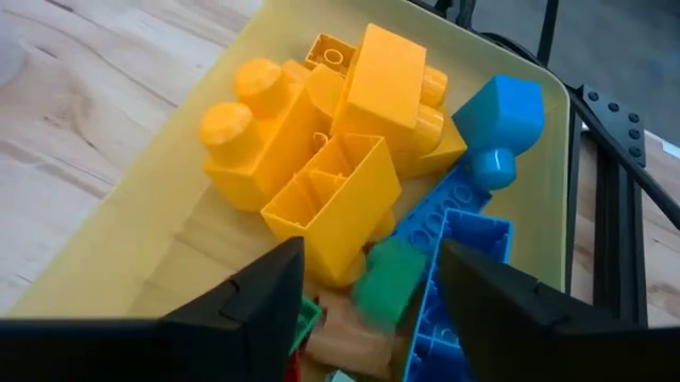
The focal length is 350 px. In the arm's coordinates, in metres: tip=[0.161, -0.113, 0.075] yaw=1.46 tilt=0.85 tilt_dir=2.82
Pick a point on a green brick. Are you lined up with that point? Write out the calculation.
Green brick: at (383, 280)
Where the gripper would land if lowered straight down: (329, 293)
Gap right in the picture ~ 0.023 m
Gap up in the picture ~ 0.005 m
Picture right, in the arm's axes = (cos(yaw), sin(yaw)) = (cos(1.46), sin(1.46)) = (0.111, 0.994)
Picture up, in the arm's axes = (-sin(yaw), cos(yaw)) = (-0.994, 0.111)
Move = gap right * picture right + gap up * picture up = 0.023 * (0.111, 0.994) + 0.005 * (-0.994, 0.111) = (-0.002, 0.023) m
Target = tip + move = (0.161, -0.113) + (-0.002, 0.023) = (0.159, -0.090) m
Length of the move = sqrt((-0.002)**2 + 0.023**2) = 0.023 m
Lined up (within 0.02 m)? 0.023 >= 0.02, so no
